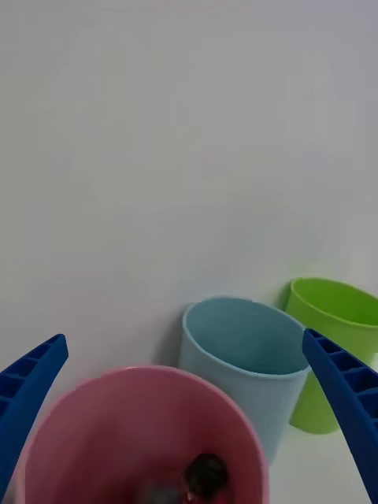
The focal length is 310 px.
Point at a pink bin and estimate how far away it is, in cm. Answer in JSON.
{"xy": [104, 439], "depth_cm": 28.8}
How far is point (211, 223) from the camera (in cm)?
38.8
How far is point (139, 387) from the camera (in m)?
0.292
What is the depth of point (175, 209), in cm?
34.9
